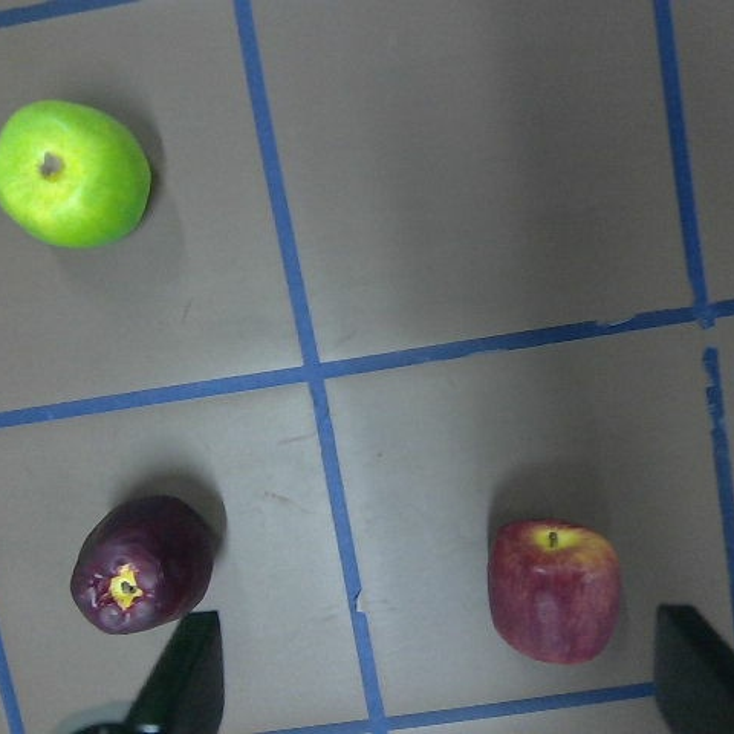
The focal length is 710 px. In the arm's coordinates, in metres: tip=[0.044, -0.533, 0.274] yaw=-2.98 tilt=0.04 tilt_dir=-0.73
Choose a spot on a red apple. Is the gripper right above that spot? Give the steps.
Red apple: pixel (552, 569)
Where the gripper would land: (413, 423)
Offset right in the image ≈ 0.073 m
Offset up in the image ≈ -0.070 m
Image right, in the arm's axes = (cos(yaw), sin(yaw)) = (cos(-2.98), sin(-2.98)) = (-0.987, -0.161)
Image up, in the arm's axes = (-sin(yaw), cos(yaw)) = (0.161, -0.987)
Move = offset right × image right + offset up × image up = 0.073 × (-0.987, -0.161) + (-0.070) × (0.161, -0.987) = (-0.083, 0.057) m
Target = tip + move = (0.044, -0.533) + (-0.083, 0.057) = (-0.039, -0.476) m
Distance to move = √((-0.083)² + 0.057²) = 0.101 m
Lined up (within 0.02 m)? 0.101 ≥ 0.02, so no
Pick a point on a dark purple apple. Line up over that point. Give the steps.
Dark purple apple: pixel (141, 572)
Where the gripper would land: (413, 423)
Offset right in the image ≈ -0.148 m
Offset up in the image ≈ -0.067 m
Image right, in the arm's axes = (cos(yaw), sin(yaw)) = (cos(-2.98), sin(-2.98)) = (-0.987, -0.161)
Image up, in the arm's axes = (-sin(yaw), cos(yaw)) = (0.161, -0.987)
Move = offset right × image right + offset up × image up = -0.148 × (-0.987, -0.161) + (-0.067) × (0.161, -0.987) = (0.135, 0.090) m
Target = tip + move = (0.044, -0.533) + (0.135, 0.090) = (0.179, -0.443) m
Distance to move = √(0.135² + 0.090²) = 0.162 m
Lined up already (within 0.02 m)? 0.162 ≥ 0.02, so no
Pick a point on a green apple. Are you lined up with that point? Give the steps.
Green apple: pixel (71, 172)
Where the gripper would land: (413, 423)
Offset right in the image ≈ -0.173 m
Offset up in the image ≈ 0.144 m
Image right, in the arm's axes = (cos(yaw), sin(yaw)) = (cos(-2.98), sin(-2.98)) = (-0.987, -0.161)
Image up, in the arm's axes = (-sin(yaw), cos(yaw)) = (0.161, -0.987)
Move = offset right × image right + offset up × image up = -0.173 × (-0.987, -0.161) + 0.144 × (0.161, -0.987) = (0.194, -0.114) m
Target = tip + move = (0.044, -0.533) + (0.194, -0.114) = (0.238, -0.647) m
Distance to move = √(0.194² + (-0.114)²) = 0.225 m
Lined up (within 0.02 m)? 0.225 ≥ 0.02, so no
